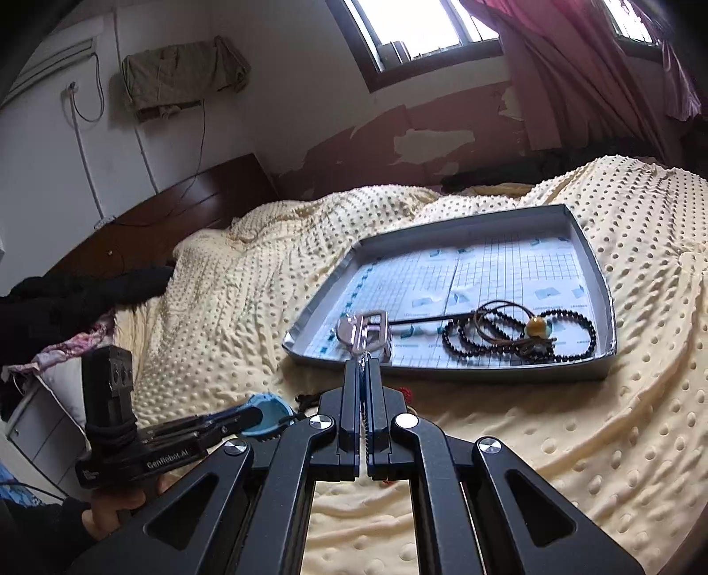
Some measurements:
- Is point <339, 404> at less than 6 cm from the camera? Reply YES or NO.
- NO.
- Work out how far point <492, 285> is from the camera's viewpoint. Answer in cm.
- Approx. 27.8 cm.
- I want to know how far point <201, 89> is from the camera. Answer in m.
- Approx. 1.028 m.
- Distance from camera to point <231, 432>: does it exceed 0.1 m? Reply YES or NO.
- YES.
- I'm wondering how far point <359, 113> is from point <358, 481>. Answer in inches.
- Approx. 54.2 in.
